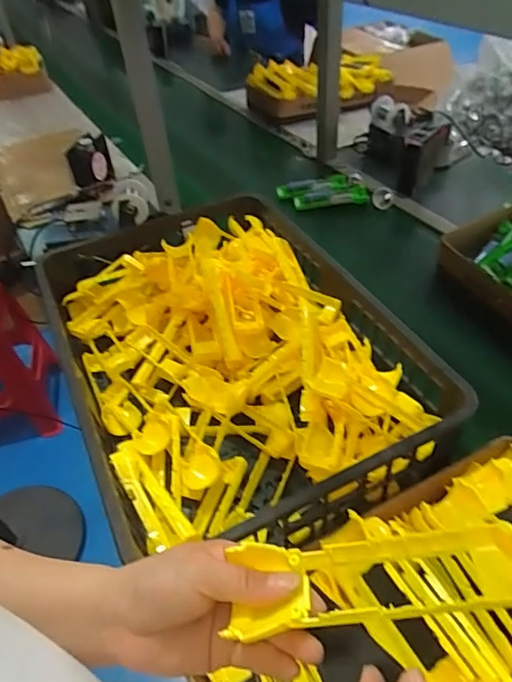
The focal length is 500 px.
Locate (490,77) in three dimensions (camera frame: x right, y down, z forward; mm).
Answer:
(730, -819, 1558)

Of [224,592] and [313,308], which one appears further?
[313,308]

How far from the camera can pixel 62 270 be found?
2.910 ft

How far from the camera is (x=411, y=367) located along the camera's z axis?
65.1cm

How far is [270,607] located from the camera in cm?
28.6

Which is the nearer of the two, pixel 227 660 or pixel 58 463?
pixel 227 660

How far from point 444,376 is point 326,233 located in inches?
25.91

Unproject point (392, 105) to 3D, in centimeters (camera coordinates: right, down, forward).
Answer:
(34.1, -58.5, 125.0)

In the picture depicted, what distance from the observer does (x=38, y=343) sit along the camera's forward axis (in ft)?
5.97

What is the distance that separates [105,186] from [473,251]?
84.3 cm

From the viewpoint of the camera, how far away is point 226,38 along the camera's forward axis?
2.34 m

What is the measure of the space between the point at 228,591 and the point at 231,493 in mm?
351

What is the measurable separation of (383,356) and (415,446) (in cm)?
18.3

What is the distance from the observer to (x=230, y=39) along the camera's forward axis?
228.1 cm

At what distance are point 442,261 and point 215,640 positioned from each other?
77.0 cm

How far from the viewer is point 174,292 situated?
0.82m

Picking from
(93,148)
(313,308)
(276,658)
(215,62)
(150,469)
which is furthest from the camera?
(215,62)

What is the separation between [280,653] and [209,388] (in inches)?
17.90

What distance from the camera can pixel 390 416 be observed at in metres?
0.61

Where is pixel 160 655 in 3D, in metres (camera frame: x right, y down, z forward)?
(-0.055, 0.181, 0.290)

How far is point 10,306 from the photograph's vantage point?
181.8cm

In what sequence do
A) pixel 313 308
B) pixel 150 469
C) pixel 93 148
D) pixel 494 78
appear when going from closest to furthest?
pixel 150 469 < pixel 313 308 < pixel 93 148 < pixel 494 78

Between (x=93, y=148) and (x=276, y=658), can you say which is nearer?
(x=276, y=658)
